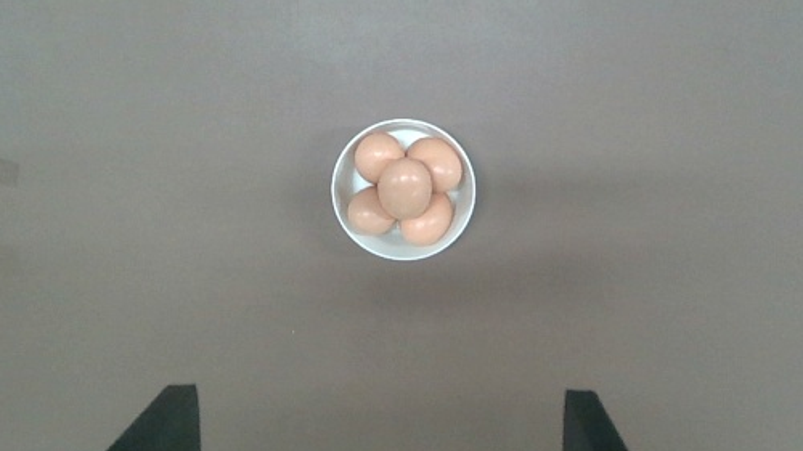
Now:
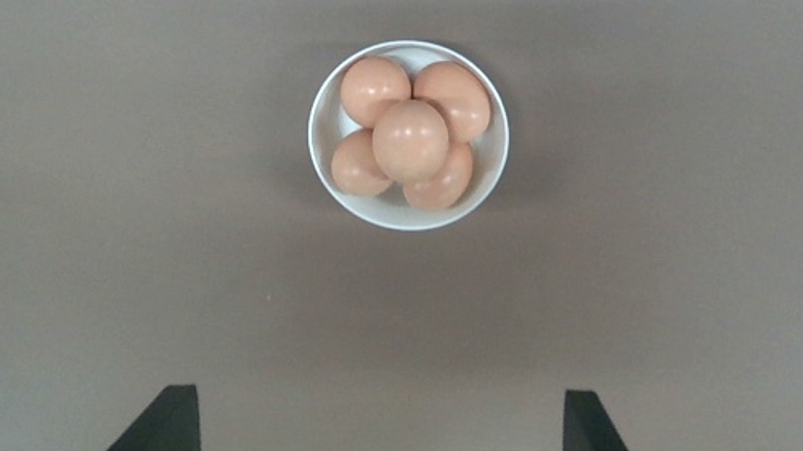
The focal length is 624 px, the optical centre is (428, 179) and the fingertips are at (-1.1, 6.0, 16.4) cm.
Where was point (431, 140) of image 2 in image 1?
[419, 185]
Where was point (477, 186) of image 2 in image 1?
[454, 226]
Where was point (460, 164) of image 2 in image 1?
[441, 209]
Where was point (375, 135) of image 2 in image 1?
[379, 185]
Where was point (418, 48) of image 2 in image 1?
[410, 128]
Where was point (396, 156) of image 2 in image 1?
[394, 196]
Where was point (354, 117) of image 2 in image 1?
[364, 175]
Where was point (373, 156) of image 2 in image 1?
[378, 200]
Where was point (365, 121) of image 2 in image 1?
[372, 176]
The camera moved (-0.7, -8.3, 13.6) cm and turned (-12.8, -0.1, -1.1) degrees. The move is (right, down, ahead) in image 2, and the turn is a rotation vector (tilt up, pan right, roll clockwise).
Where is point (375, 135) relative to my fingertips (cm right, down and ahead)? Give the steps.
Same point in image 1: (379, 185)
Lens distortion: small
Without the rotation = (379, 185) rotated by (12.8, 0.1, 1.1) degrees = (380, 43)
Disparity in y = 43 - 135 = -92 px
Pixels from centre = 43 - 179 = -136 px
Depth = (focal length * move down - pixels from centre * move ahead) / disparity = (624 * (-8.3) - (-136) * 13.6) / (-92) = (-5179.2 - (-1849.6)) / (-92) = -3329.6 / (-92) = 36.2 cm
Right of the camera = (x - centre x) * depth / focal length = (375 - 428) * 36.2 / 624 = -3.1 cm
Down from the camera = (y - centre y) * depth / focal length = (135 - 179) * 36.2 / 624 = -2.6 cm
Offset = (right, down, depth) - fingertips = (-3.1, -2.6, 36.2) - (-1.1, 6.0, 16.4) = (-2.0, -8.6, 19.8) cm
Between the fingers? no
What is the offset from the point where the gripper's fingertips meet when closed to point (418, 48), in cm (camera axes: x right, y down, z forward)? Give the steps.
Same point in image 1: (410, 128)
Lens distortion: small
Without the rotation = (410, 128) rotated by (12.8, 0.1, 1.1) degrees = (413, -18)
Disparity in y = -18 - 48 = -66 px
Pixels from centre = -18 - 179 = -197 px
Depth = (focal length * move down - pixels from centre * move ahead) / disparity = (624 * (-8.3) - (-197) * 13.6) / (-66) = (-5179.2 - (-2679.2)) / (-66) = -2500 / (-66) = 37.9 cm
Right of the camera = (x - centre x) * depth / focal length = (418 - 428) * 37.9 / 624 = -0.6 cm
Down from the camera = (y - centre y) * depth / focal length = (48 - 179) * 37.9 / 624 = -8.0 cm
Offset = (right, down, depth) - fingertips = (-0.6, -8.0, 37.9) - (-1.1, 6.0, 16.4) = (0.5, -14.0, 21.5) cm
Between the fingers? no
